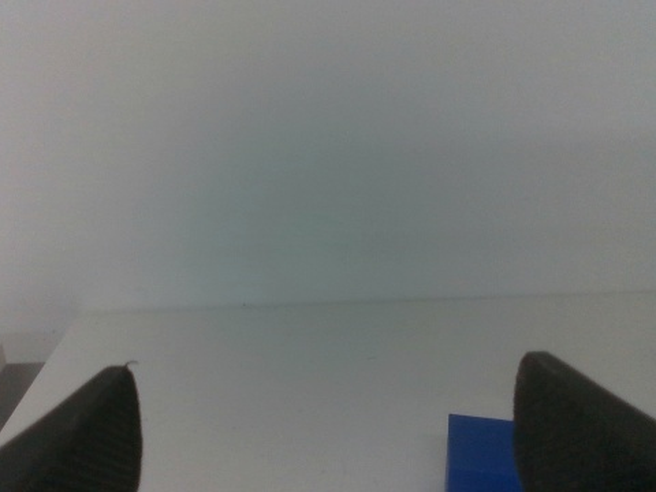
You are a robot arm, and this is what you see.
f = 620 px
**Question:** distance from camera to the blue cube seen at [480, 451]? Spell it out.
**Answer:** three hundred fifty-seven millimetres

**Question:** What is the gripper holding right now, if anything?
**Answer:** Nothing

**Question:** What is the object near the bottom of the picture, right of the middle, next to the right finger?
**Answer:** A blue block

**Question:** Distance from camera to the spot at [498, 295]: does it exceed 270 millimetres?
**Answer:** yep

**Question:** Compute the depth of the spot at [53, 36] in camera coordinates. Spell it out.
**Answer:** five hundred forty-three millimetres

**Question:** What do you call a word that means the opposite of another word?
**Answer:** A word that means the opposite of another is called an antonym.

**Question:** How far away does the spot at [298, 90] sit from the point where this was shot? Spell it out.
**Answer:** five hundred seventy-five millimetres

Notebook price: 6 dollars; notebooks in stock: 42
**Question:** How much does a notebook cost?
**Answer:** A notebook costs 6 dollars.

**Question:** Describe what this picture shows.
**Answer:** Two dark gripper fingers reach over a white tabletop with a blue block near the right finger and a plain pale wall behind.

